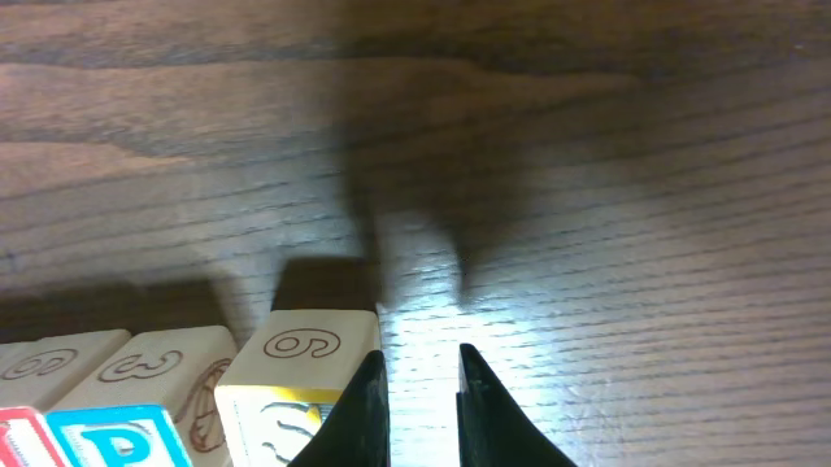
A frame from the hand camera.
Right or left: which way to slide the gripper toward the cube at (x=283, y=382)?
Left
